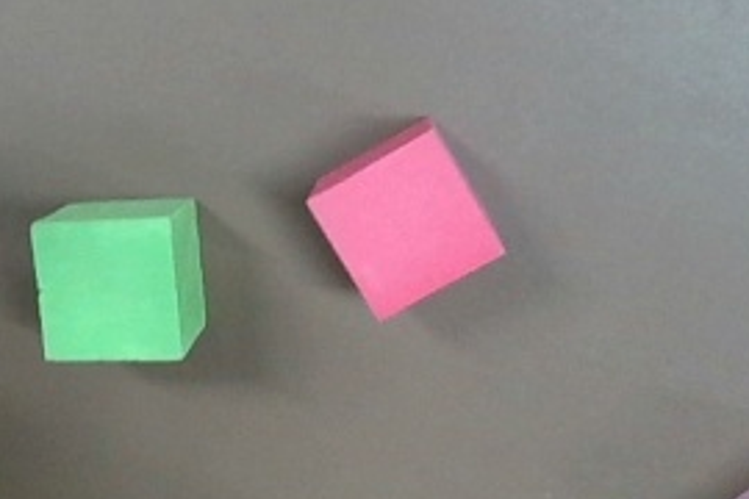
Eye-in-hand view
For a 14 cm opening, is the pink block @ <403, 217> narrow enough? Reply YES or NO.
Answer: YES
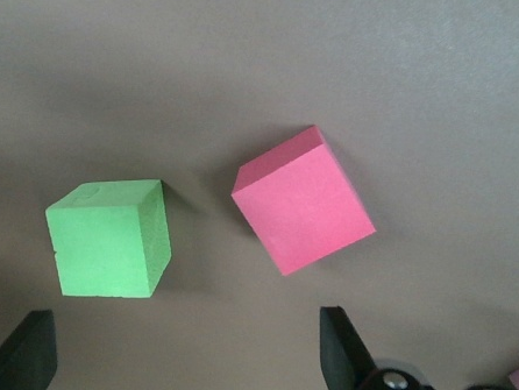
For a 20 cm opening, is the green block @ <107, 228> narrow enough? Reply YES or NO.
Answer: YES
